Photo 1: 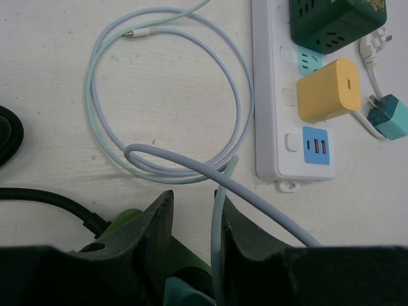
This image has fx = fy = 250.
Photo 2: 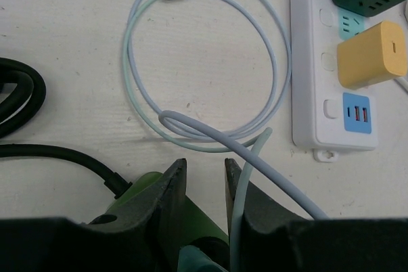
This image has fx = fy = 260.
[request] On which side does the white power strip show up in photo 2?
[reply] Right
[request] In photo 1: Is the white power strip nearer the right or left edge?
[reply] Right
